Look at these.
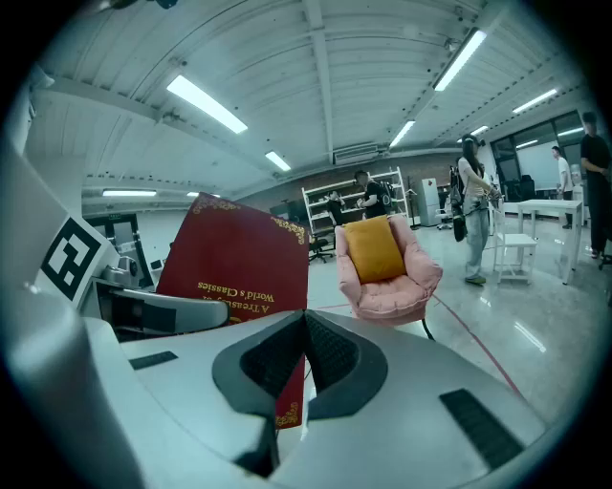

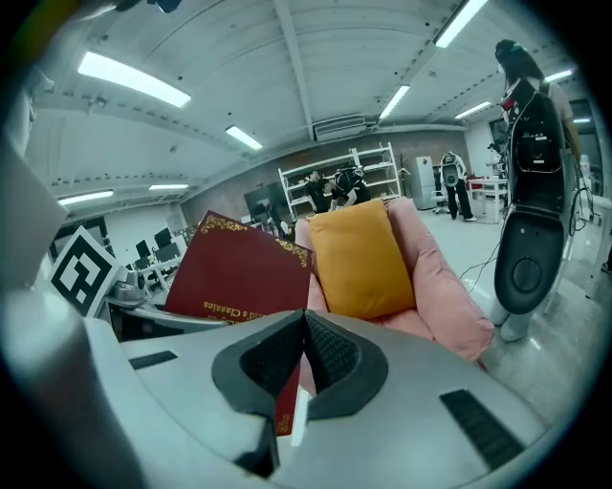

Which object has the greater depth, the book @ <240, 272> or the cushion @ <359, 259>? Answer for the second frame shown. the cushion
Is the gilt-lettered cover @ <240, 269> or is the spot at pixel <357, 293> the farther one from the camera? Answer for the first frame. the spot at pixel <357, 293>
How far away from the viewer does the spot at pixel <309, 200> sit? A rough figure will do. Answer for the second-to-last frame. about 4.5 metres
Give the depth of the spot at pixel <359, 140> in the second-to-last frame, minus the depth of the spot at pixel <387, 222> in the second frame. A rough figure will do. 2.7 metres
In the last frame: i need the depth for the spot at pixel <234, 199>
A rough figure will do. about 4.2 metres
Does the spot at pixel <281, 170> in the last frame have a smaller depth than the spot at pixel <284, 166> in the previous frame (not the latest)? no
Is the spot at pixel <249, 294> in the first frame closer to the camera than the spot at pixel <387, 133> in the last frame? yes
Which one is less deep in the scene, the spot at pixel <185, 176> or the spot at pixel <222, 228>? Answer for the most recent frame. the spot at pixel <222, 228>
